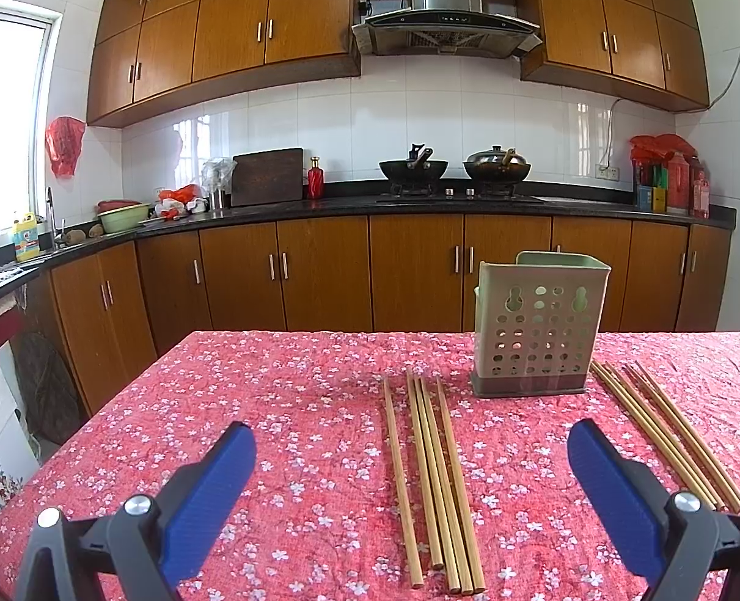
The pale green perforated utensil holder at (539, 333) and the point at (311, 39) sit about 1.66 m from each other.
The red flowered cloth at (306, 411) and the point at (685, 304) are 1.93 m apart.
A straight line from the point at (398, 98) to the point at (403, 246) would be 0.91 m long.
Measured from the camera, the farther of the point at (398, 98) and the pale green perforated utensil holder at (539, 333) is the point at (398, 98).
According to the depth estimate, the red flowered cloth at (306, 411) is 0.35 m from the camera.
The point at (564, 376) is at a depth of 0.34 m.
